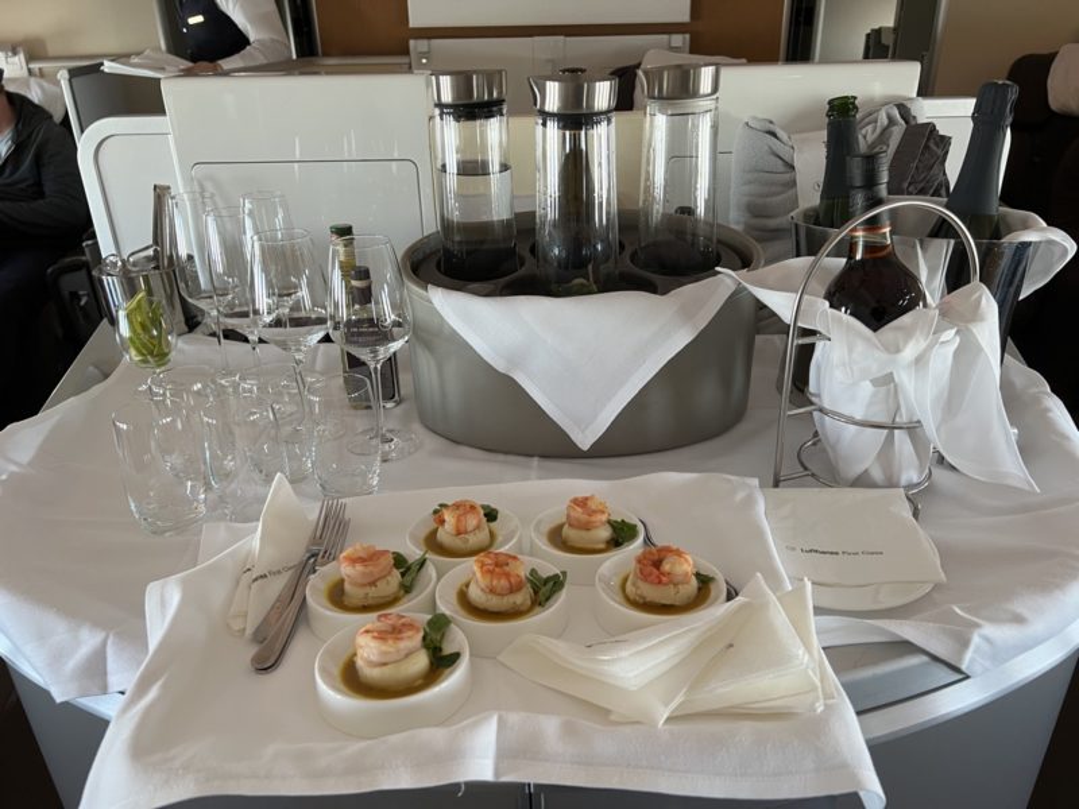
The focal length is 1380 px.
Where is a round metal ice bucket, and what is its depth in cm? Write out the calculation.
Location: (522, 421)
Edges: (412, 364), (749, 364)
Size in pixels = 749 - 412 = 337 px
Physical size ≈ 33.7 cm
Depth = focal length * physical size / size in pixels = 1380 * 33.7 / 337 = 138.0 cm
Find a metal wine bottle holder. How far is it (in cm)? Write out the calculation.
Location: (820, 337)
Edges: (799, 477), (907, 200)
Size in pixels = sqrt((907 - 799)^2 + (477 - 200)^2) = 297 px
Physical size ≈ 28.1 cm
Depth = focal length * physical size / size in pixels = 1380 * 28.1 / 297 = 130.6 cm
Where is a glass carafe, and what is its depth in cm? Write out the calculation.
Location: (575, 182)
Edges: (575, 72), (577, 293)
Size in pixels = sqrt((577 - 575)^2 + (293 - 72)^2) = 221 px
Physical size ≈ 22.5 cm
Depth = focal length * physical size / size in pixels = 1380 * 22.5 / 221 = 140.5 cm
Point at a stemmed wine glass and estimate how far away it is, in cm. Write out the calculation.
Location: (371, 320)
Edges: (358, 236), (393, 457)
Size in pixels = sqrt((393 - 358)^2 + (457 - 236)^2) = 224 px
Physical size ≈ 22.2 cm
Depth = focal length * physical size / size in pixels = 1380 * 22.2 / 224 = 136.8 cm
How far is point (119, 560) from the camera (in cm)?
124.8
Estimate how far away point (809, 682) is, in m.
1.032
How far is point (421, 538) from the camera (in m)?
1.195
